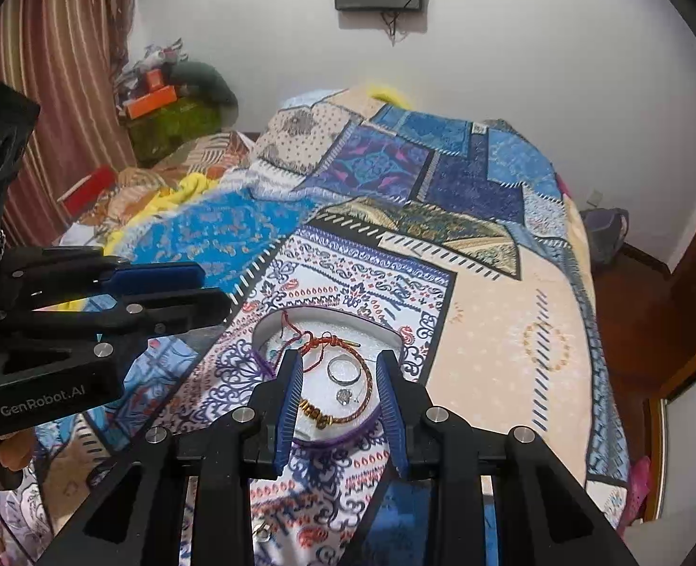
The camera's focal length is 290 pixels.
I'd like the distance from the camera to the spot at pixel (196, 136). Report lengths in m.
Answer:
It's roughly 1.386 m from the lens.
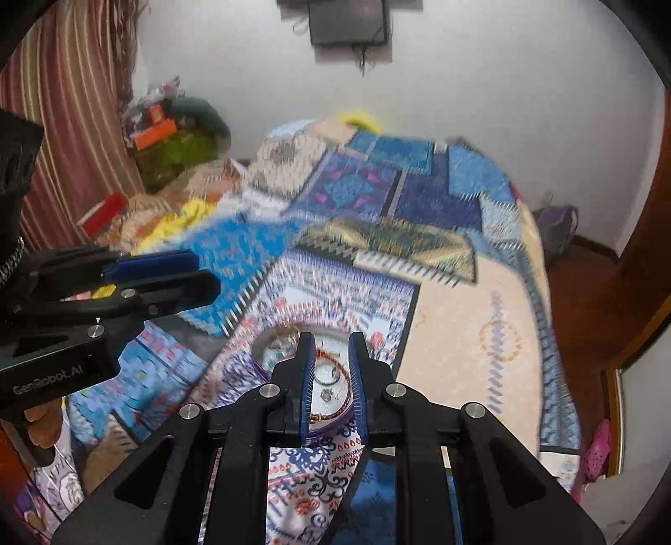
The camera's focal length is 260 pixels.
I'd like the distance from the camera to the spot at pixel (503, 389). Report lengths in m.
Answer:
It's roughly 0.189 m from the lens.
